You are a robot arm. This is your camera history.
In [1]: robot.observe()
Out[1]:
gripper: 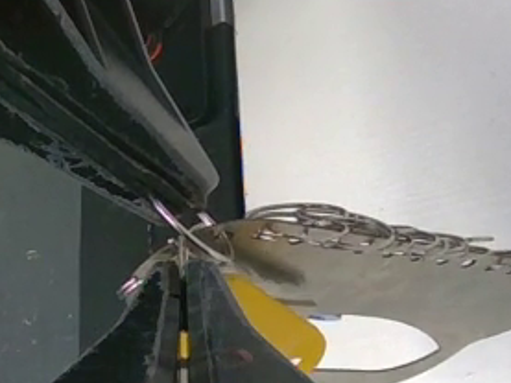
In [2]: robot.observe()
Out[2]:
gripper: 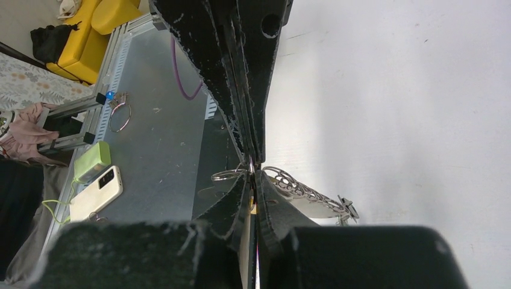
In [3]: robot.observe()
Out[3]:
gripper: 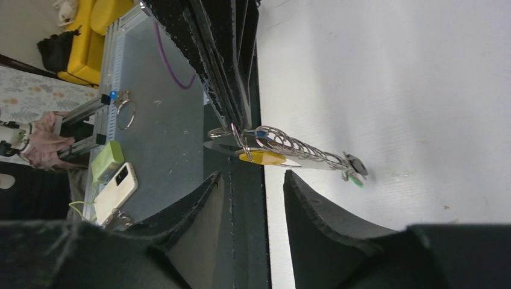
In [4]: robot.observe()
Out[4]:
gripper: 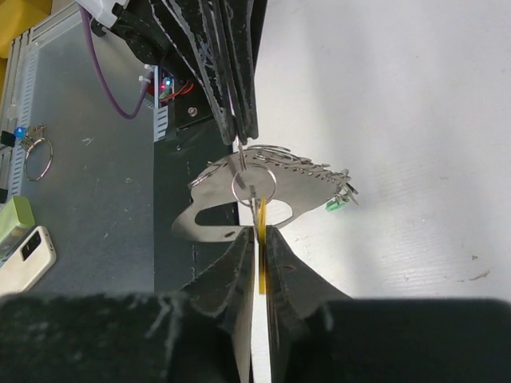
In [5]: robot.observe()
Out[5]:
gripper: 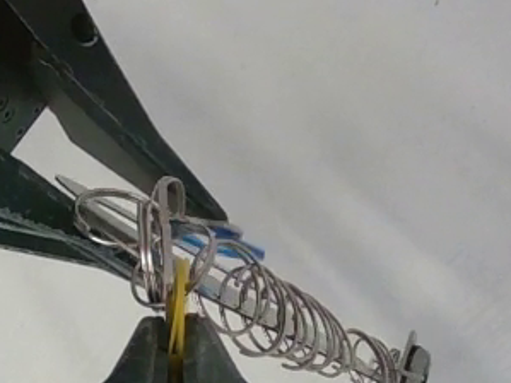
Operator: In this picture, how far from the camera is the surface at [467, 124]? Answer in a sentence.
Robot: It's 0.413 m away.
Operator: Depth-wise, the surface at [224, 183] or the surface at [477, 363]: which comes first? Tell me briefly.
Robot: The surface at [477, 363], it seems.
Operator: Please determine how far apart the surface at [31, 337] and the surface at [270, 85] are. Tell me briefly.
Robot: Approximately 0.226 m.
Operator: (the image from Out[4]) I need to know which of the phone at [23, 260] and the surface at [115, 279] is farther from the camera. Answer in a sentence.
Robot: The phone at [23, 260], it's more distant.
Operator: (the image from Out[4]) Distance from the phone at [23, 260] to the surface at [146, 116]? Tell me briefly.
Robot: 0.324 m
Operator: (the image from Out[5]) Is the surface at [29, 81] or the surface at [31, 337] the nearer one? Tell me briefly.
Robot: The surface at [29, 81], by the look of it.
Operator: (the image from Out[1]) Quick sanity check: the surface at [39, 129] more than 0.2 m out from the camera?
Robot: no
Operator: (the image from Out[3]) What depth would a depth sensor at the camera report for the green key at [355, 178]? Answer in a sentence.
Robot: That's 0.337 m.
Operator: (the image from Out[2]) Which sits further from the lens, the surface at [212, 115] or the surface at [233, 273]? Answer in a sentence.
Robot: The surface at [212, 115] is further away.
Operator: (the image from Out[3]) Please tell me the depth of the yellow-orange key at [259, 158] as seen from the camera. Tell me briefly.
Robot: Close to 0.182 m.
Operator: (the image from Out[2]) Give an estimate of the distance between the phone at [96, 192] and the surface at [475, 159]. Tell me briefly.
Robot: Approximately 0.718 m.
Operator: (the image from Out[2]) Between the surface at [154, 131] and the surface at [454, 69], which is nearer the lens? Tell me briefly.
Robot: Should be the surface at [454, 69].
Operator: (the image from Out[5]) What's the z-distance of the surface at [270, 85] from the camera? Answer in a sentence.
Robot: I'd estimate 0.461 m.
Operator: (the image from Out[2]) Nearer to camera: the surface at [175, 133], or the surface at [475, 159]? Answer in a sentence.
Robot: The surface at [475, 159] sits closer.
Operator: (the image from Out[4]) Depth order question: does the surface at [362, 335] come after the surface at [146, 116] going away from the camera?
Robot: no
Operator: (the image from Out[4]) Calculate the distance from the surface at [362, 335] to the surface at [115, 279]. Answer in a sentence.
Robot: It comes to 0.520 m.
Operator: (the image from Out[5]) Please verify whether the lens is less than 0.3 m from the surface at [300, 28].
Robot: no
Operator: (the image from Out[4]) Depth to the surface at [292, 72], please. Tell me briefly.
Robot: Maybe 0.446 m.
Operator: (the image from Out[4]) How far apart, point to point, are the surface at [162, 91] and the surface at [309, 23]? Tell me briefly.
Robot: approx 0.241 m
